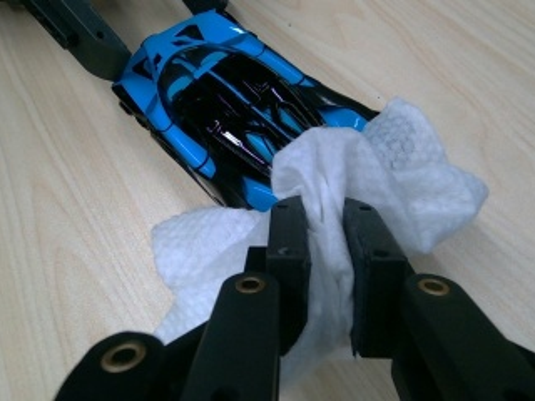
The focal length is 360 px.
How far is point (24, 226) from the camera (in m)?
0.17
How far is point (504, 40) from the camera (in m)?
0.18
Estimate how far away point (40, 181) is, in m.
0.18
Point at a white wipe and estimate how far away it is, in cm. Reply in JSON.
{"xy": [383, 167], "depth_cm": 10.2}
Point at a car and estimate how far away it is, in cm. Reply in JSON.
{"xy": [223, 101], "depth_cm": 15.0}
